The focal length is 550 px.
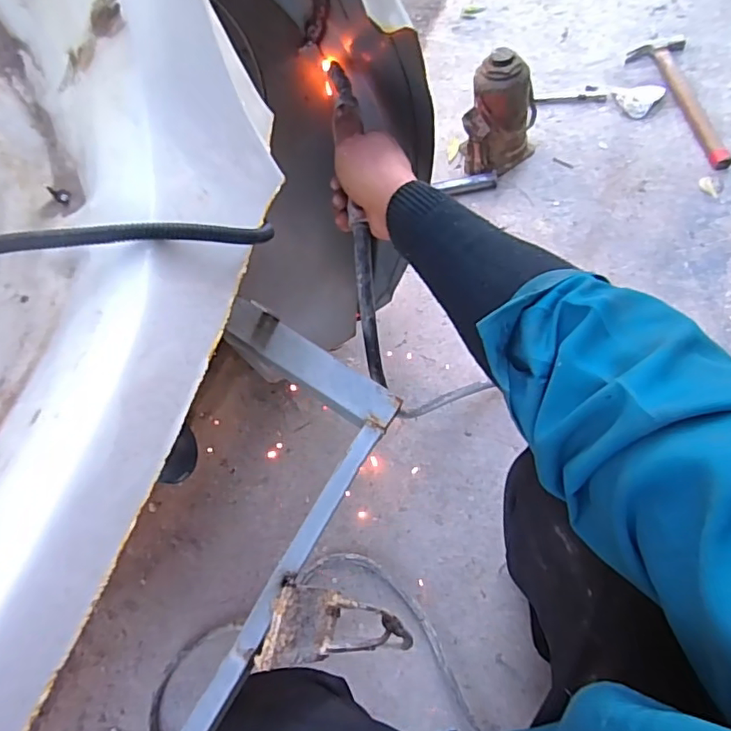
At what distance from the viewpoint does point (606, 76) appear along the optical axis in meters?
1.264

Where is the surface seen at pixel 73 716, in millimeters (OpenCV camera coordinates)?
(-460, 553, 864)

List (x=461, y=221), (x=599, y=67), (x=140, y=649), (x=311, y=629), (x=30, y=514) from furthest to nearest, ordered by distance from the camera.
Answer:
1. (x=599, y=67)
2. (x=140, y=649)
3. (x=311, y=629)
4. (x=461, y=221)
5. (x=30, y=514)

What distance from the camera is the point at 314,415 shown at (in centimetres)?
99.9

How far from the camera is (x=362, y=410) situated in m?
0.542

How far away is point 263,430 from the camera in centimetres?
102.3

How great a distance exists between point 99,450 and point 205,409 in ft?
2.829

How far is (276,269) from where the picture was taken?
0.672 meters

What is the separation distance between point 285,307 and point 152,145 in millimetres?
456

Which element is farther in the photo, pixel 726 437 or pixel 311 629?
pixel 311 629

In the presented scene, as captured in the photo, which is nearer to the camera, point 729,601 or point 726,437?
point 729,601

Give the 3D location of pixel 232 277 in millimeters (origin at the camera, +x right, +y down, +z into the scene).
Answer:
(-66, -44, 272)

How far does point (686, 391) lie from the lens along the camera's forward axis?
10.70 inches

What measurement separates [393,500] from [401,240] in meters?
0.553

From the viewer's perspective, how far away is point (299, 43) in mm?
674

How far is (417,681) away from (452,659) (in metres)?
0.060

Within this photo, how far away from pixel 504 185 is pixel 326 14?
0.657 m

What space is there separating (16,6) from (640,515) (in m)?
0.396

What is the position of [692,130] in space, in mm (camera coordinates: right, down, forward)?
(680, -489, 1142)

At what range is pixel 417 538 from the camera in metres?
0.883

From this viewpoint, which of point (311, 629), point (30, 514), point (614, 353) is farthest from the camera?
point (311, 629)

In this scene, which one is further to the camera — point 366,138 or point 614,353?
point 366,138

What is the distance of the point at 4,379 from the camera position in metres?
0.236
